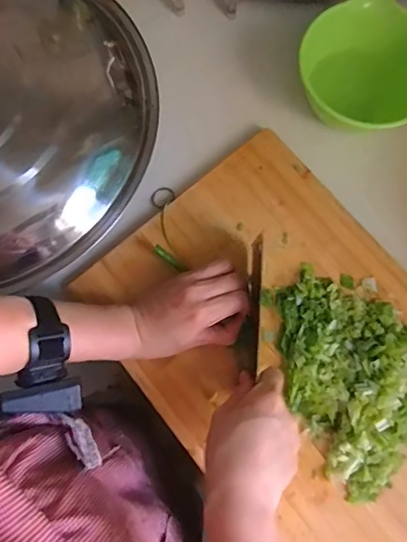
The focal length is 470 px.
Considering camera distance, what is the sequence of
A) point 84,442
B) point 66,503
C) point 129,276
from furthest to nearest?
point 129,276, point 84,442, point 66,503

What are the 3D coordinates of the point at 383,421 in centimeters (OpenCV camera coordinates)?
(17.8, 14.6, 48.1)

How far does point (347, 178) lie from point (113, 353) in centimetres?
37.5

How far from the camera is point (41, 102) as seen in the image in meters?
0.568

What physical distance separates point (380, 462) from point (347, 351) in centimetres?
10.9

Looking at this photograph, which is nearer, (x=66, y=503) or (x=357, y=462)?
(x=66, y=503)

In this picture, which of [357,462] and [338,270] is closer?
[357,462]

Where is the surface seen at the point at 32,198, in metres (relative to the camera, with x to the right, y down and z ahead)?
(-0.167, -0.072, 0.454)

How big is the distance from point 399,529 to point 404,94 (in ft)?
1.505

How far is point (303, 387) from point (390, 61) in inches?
14.76

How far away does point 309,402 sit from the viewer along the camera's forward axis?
19.90 inches

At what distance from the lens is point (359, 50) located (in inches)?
20.57

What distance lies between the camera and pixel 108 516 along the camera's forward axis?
15.68 inches

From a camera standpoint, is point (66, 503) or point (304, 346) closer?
point (66, 503)

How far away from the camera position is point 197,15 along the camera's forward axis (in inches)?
23.87

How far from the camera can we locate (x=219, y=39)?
63.7 cm

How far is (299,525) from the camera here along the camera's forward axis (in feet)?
1.640

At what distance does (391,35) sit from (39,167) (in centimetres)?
41.1

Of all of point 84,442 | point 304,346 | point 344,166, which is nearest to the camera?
point 84,442

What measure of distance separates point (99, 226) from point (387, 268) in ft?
1.055

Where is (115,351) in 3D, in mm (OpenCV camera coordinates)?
(-85, 76, 466)

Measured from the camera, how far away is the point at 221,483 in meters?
0.380

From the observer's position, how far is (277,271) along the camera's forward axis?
0.535 metres
